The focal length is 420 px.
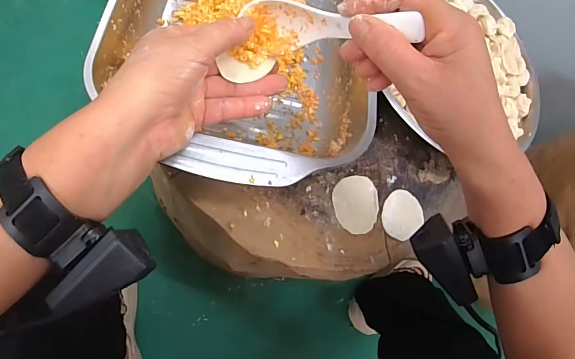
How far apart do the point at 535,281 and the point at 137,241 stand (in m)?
0.25

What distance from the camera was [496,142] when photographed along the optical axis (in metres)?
0.21

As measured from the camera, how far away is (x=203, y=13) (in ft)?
1.22

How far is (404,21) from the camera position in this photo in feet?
0.72

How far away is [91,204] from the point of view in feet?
0.70

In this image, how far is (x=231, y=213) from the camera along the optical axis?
35.8cm

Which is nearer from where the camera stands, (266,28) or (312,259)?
(266,28)

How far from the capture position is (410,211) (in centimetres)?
40.8

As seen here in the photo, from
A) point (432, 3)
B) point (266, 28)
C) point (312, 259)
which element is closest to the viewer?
point (432, 3)

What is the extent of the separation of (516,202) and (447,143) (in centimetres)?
5.8

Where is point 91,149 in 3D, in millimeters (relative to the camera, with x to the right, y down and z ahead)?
(-103, -15, 200)

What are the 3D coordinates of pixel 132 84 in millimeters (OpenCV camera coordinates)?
(-84, -51, 210)

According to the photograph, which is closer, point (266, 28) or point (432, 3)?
point (432, 3)

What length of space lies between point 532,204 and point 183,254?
61.0 centimetres

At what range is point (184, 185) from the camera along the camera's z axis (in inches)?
13.94

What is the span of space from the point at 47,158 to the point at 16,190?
25 millimetres

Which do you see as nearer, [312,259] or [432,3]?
[432,3]

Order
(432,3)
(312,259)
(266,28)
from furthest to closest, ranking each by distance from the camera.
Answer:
(312,259) > (266,28) > (432,3)

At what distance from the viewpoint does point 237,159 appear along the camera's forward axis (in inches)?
11.71

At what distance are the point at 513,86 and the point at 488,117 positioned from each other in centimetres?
31.2

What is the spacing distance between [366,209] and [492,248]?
6.20 inches

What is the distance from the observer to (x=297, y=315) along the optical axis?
74.3 centimetres

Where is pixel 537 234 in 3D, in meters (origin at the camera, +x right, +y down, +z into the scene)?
(0.159, 0.039, 0.225)
